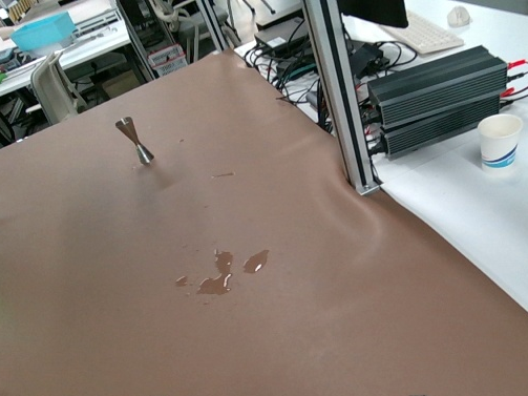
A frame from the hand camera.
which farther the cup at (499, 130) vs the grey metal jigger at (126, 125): the grey metal jigger
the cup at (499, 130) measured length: 96mm
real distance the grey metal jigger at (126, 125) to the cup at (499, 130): 882mm
